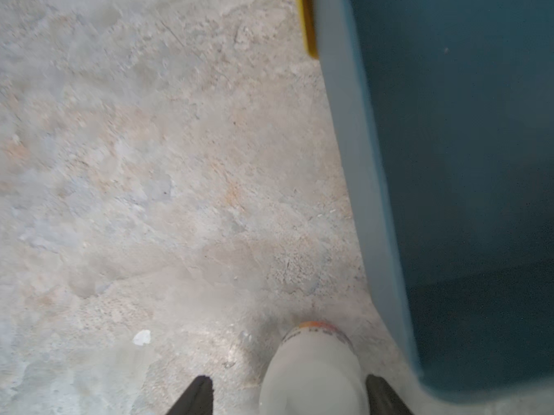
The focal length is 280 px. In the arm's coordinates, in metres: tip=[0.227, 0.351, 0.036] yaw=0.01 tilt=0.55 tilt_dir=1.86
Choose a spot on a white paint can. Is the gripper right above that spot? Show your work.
White paint can: pixel (315, 400)
Going straight down, the gripper lands at: (292, 383)
Error right in the picture ≈ 0.010 m
Error up in the picture ≈ 0.001 m
Picture right, in the arm's axes = (cos(yaw), sin(yaw)) = (cos(0.01), sin(0.01)) = (1.000, 0.010)
Picture up, in the arm's axes = (-sin(yaw), cos(yaw)) = (-0.010, 1.000)
Move = error right * picture right + error up * picture up = 0.010 * (1.000, 0.010) + 0.001 * (-0.010, 1.000) = (0.010, 0.001) m
Target = tip + move = (0.227, 0.351) + (0.010, 0.001) = (0.237, 0.352) m
Length of the move = sqrt(0.010^2 + 0.001^2) = 0.010 m
Lined up (within 0.02 m)? 0.010 < 0.02, so yes
